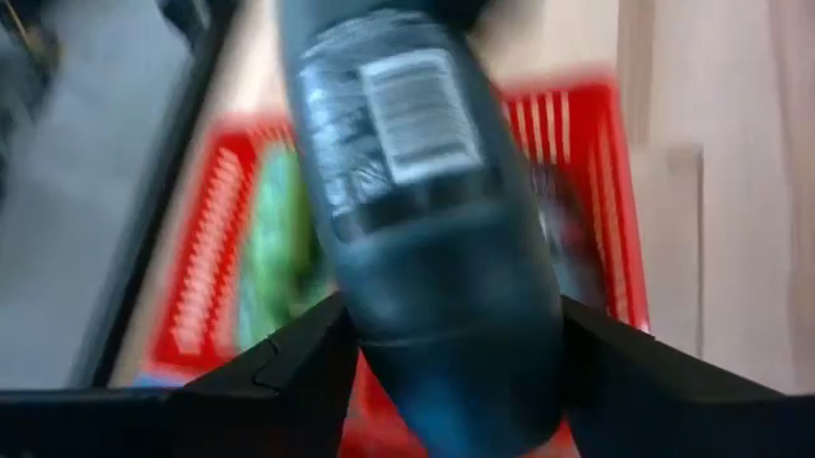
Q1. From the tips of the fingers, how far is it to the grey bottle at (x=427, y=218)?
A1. 1.6 in

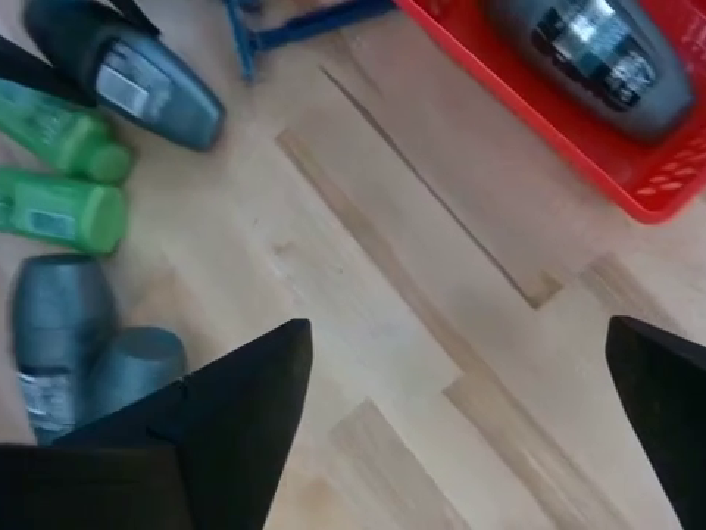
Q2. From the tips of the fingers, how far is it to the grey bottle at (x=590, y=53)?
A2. 5.3 in

